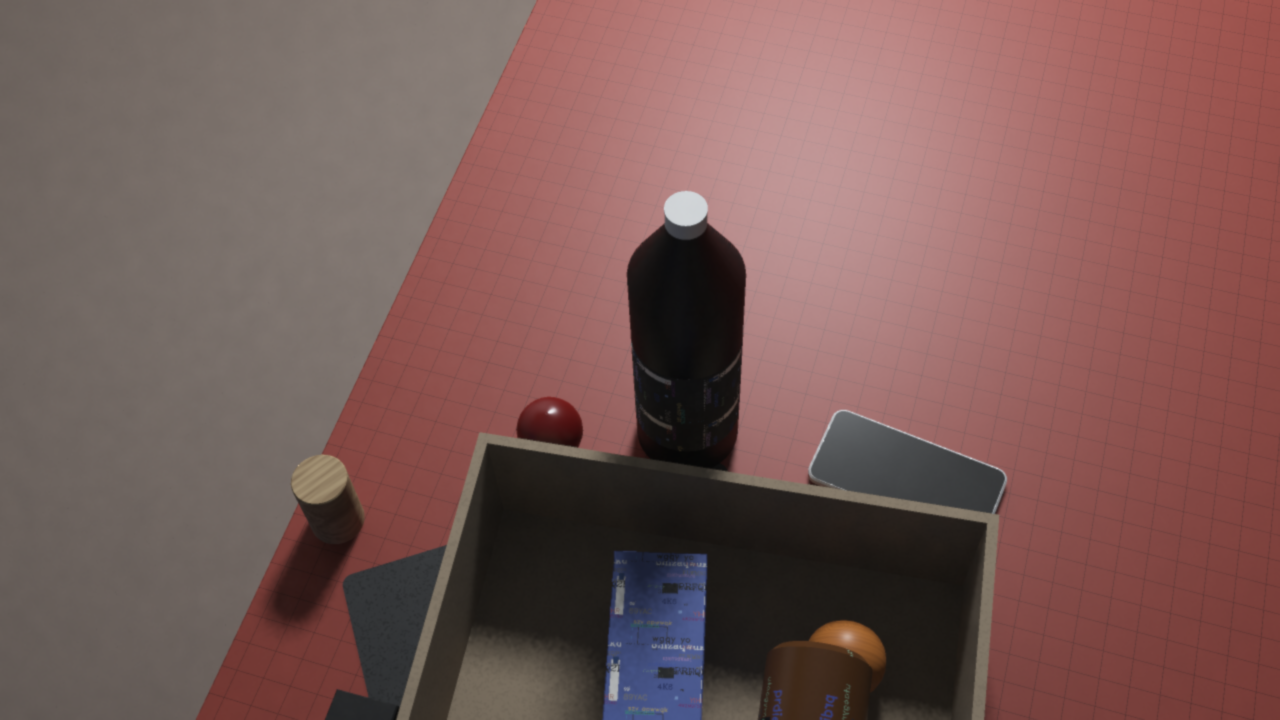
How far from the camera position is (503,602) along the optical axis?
1190 mm

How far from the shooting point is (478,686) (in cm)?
115.4

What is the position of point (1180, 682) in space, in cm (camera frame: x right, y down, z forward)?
(42.1, 25.1, 114.1)

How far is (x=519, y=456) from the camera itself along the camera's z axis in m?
1.144

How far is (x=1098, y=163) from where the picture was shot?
1414 mm

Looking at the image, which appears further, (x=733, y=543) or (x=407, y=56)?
(x=407, y=56)

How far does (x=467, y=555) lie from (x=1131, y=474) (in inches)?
22.10

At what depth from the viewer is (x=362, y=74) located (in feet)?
9.010

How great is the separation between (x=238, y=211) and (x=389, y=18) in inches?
20.23

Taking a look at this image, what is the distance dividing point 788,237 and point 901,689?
0.446 m

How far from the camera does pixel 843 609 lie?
46.38 inches

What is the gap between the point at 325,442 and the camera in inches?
91.80

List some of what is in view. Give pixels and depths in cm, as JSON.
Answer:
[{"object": "cylinder", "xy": [328, 499], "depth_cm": 116.4}, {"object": "bottle", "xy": [687, 336], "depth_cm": 106.6}]

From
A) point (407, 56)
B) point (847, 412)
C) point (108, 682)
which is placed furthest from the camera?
point (407, 56)

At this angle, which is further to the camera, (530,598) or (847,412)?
(847,412)

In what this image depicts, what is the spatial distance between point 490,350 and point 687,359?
0.937 ft

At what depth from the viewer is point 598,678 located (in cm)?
115.4

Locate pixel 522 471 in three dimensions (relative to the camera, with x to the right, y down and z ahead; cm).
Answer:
(-9.4, 8.9, 116.6)
